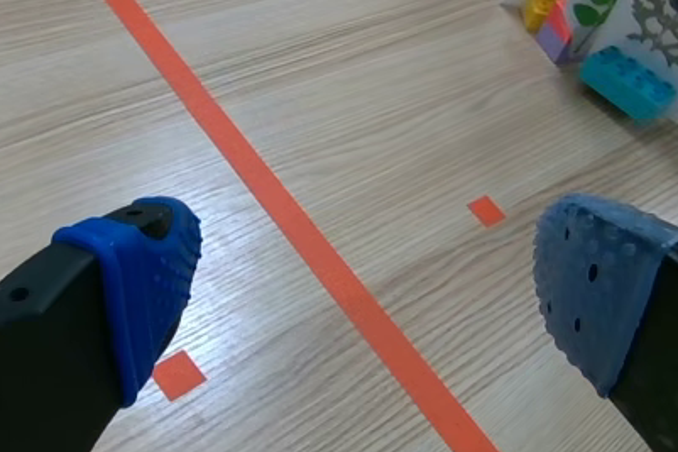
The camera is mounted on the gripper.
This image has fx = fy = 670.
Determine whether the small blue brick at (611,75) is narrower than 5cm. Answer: yes
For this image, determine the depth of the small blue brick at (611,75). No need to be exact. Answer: Its depth is about 20in.
